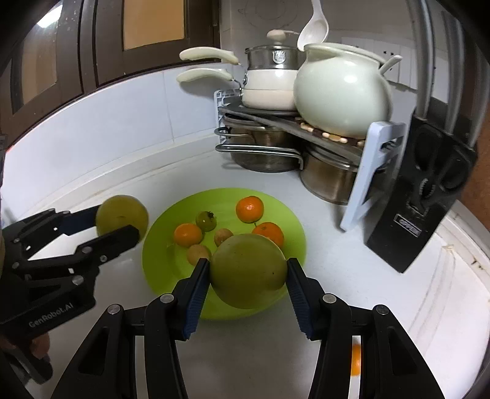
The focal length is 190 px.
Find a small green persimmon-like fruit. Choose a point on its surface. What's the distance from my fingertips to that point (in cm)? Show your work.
Where the fingertips would meet: at (249, 263), depth: about 12.9 cm
Small green persimmon-like fruit: at (206, 220), depth: about 25.8 cm
Ahead = object depth - fingertip depth = 25.8 - 12.9 = 12.9 cm
Right of the fingertips: about -5.8 cm
Down from the fingertips: about -2.4 cm
Distance = sqrt(ahead^2 + right^2 + down^2) = sqrt(12.9^2 + (-5.8)^2 + (-2.4)^2) = 14.3 cm
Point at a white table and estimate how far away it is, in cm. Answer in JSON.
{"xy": [269, 353], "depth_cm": 14.7}
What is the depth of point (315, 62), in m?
0.175
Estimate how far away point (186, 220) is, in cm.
28.3
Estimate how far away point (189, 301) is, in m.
0.076
